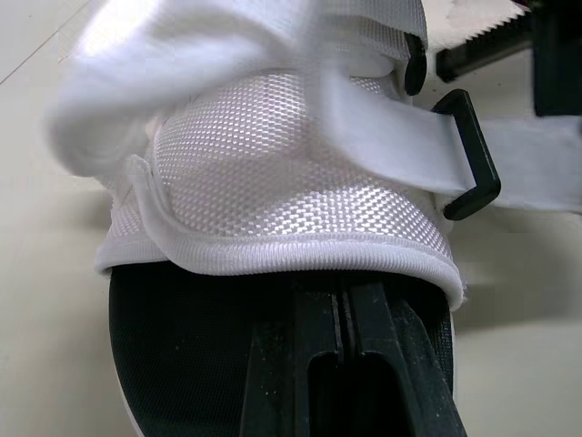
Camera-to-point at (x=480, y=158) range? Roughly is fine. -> Approximately 86 mm
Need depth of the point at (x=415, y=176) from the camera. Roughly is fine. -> Approximately 79 mm
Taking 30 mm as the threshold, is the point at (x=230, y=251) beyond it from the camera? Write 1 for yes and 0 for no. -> 1
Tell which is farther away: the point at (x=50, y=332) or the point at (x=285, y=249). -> The point at (x=50, y=332)
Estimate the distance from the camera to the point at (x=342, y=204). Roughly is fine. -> Approximately 70 mm
